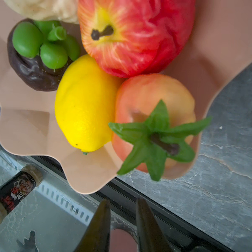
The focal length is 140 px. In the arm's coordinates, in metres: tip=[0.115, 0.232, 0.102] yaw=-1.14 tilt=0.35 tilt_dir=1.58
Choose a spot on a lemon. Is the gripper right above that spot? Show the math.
Lemon: pixel (84, 104)
Where the gripper would land: (144, 143)
Offset right in the image ≈ -0.035 m
Offset up in the image ≈ 0.058 m
Image right, in the arm's axes = (cos(yaw), sin(yaw)) = (cos(-1.14), sin(-1.14)) = (0.418, -0.909)
Image up, in the arm's axes = (-sin(yaw), cos(yaw)) = (0.909, 0.418)
Move = offset right × image right + offset up × image up = -0.035 × (0.418, -0.909) + 0.058 × (0.909, 0.418) = (0.038, 0.056) m
Target = tip + move = (0.115, 0.232) + (0.038, 0.056) = (0.153, 0.288) m
Length of the move = √(0.038² + 0.056²) = 0.068 m
Lined up (within 0.02 m)? 0.068 ≥ 0.02, so no
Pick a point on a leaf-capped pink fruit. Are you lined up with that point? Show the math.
Leaf-capped pink fruit: pixel (143, 104)
Where the gripper would land: (144, 143)
Offset right in the image ≈ 0.013 m
Offset up in the image ≈ 0.064 m
Image right, in the arm's axes = (cos(yaw), sin(yaw)) = (cos(-1.14), sin(-1.14)) = (0.418, -0.909)
Image up, in the arm's axes = (-sin(yaw), cos(yaw)) = (0.909, 0.418)
Move = offset right × image right + offset up × image up = 0.013 × (0.418, -0.909) + 0.064 × (0.909, 0.418) = (0.064, 0.015) m
Target = tip + move = (0.115, 0.232) + (0.064, 0.015) = (0.179, 0.247) m
Length of the move = √(0.064² + 0.015²) = 0.066 m
Lined up (within 0.02 m)? 0.066 ≥ 0.02, so no
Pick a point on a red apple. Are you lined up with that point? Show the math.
Red apple: pixel (135, 36)
Where the gripper would land: (144, 143)
Offset right in the image ≈ 0.005 m, after correcting for the viewing angle (in raw pixels, the point is left of the landing spot)
Offset up in the image ≈ 0.095 m
Image right, in the arm's axes = (cos(yaw), sin(yaw)) = (cos(-1.14), sin(-1.14)) = (0.418, -0.909)
Image up, in the arm's axes = (-sin(yaw), cos(yaw)) = (0.909, 0.418)
Move = offset right × image right + offset up × image up = 0.005 × (0.418, -0.909) + 0.095 × (0.909, 0.418) = (0.088, 0.035) m
Target = tip + move = (0.115, 0.232) + (0.088, 0.035) = (0.203, 0.267) m
Length of the move = √(0.088² + 0.035²) = 0.095 m
Lined up (within 0.02 m)? 0.095 ≥ 0.02, so no
